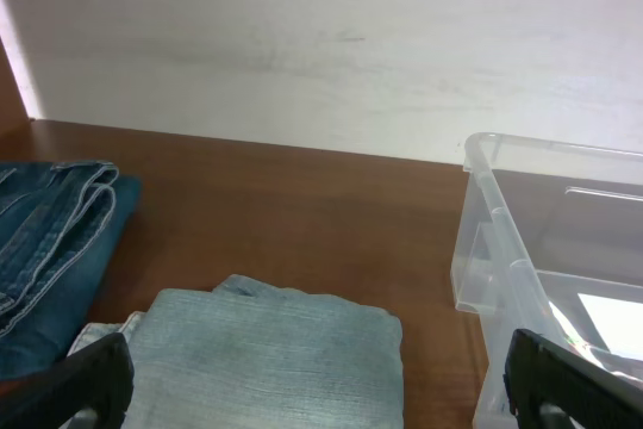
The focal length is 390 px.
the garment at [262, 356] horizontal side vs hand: left
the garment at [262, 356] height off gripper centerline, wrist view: 11 centimetres down
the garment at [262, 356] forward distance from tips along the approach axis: 11 centimetres
